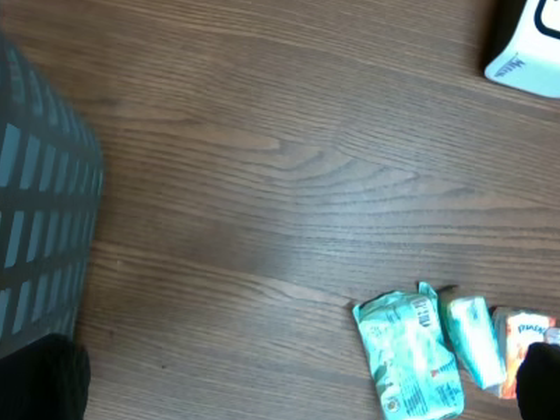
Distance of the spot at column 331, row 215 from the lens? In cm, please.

40.9 cm.

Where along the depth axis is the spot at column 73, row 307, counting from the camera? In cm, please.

35.2 cm.

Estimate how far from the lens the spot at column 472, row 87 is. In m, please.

0.420 m.

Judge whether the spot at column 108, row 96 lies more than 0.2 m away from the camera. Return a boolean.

True

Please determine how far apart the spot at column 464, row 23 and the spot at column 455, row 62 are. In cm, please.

3.9 cm.

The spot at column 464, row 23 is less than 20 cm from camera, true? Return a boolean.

False

